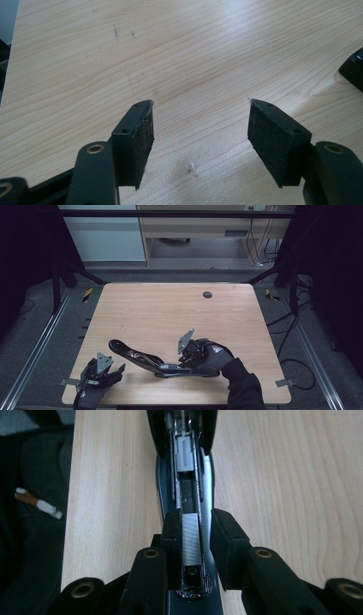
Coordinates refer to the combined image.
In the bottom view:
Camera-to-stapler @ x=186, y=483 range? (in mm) 135 mm
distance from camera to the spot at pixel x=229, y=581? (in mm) 74 mm
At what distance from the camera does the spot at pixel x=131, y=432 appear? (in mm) 194 mm
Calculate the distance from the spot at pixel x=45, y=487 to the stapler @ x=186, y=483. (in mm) 245 mm
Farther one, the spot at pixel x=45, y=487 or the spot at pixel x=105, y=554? The spot at pixel x=45, y=487
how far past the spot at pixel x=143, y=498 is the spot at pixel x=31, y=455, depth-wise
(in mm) 103 mm
